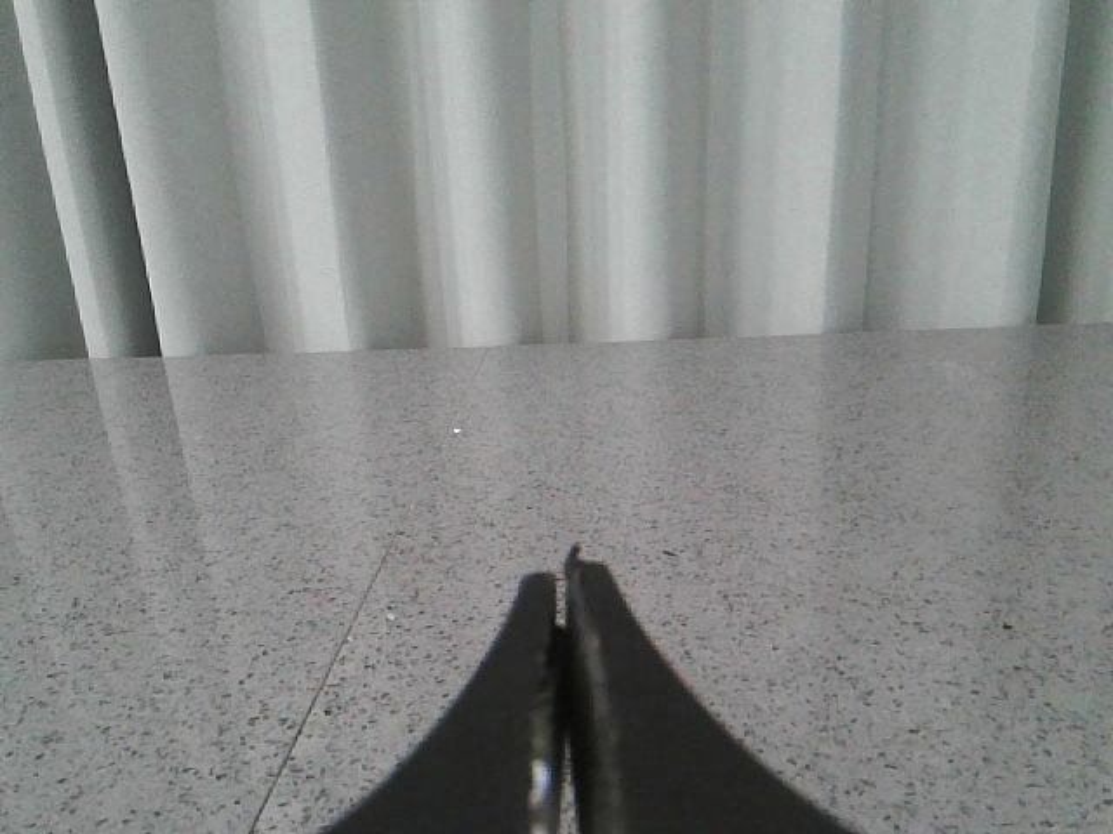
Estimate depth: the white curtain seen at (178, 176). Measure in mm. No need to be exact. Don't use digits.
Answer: six hundred ninety-three millimetres
